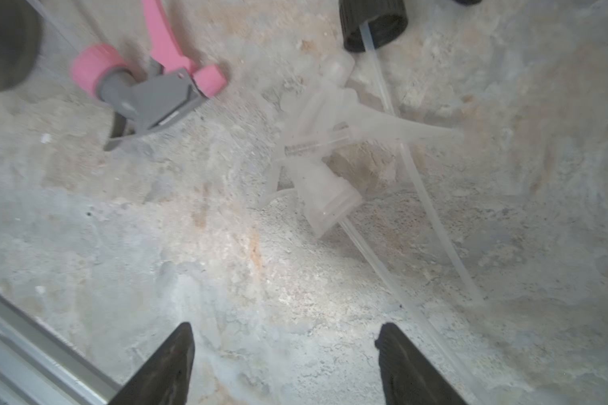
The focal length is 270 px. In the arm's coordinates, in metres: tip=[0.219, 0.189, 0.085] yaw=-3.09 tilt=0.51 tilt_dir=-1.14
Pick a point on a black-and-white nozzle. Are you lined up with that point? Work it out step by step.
Black-and-white nozzle: at (374, 10)
Going straight down, the gripper lands at: (311, 269)
Gap right in the image ≈ 0.034 m
Gap up in the image ≈ 0.126 m
Image right, in the arm's axes = (cos(yaw), sin(yaw)) = (cos(-3.09), sin(-3.09)) = (-0.999, -0.052)
Image up, in the arm's axes = (-sin(yaw), cos(yaw)) = (0.052, -0.999)
Move = gap right · image right + gap up · image up = 0.034 · (-0.999, -0.052) + 0.126 · (0.052, -0.999) = (-0.027, -0.128) m
Target = tip + move = (0.219, 0.189) + (-0.027, -0.128) = (0.192, 0.061) m
Length of the move = √((-0.027)² + (-0.128)²) = 0.131 m
Lined up (within 0.02 m)? 0.131 ≥ 0.02, so no
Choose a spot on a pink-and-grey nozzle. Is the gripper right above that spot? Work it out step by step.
Pink-and-grey nozzle: at (154, 88)
Going straight down, the gripper lands at: (311, 269)
Gap right in the image ≈ -0.095 m
Gap up in the image ≈ 0.103 m
Image right, in the arm's axes = (cos(yaw), sin(yaw)) = (cos(-3.09), sin(-3.09)) = (-0.999, -0.052)
Image up, in the arm's axes = (-sin(yaw), cos(yaw)) = (0.052, -0.999)
Move = gap right · image right + gap up · image up = -0.095 · (-0.999, -0.052) + 0.103 · (0.052, -0.999) = (0.100, -0.098) m
Target = tip + move = (0.219, 0.189) + (0.100, -0.098) = (0.319, 0.091) m
Length of the move = √(0.100² + (-0.098)²) = 0.140 m
Lined up (within 0.02 m)? 0.140 ≥ 0.02, so no
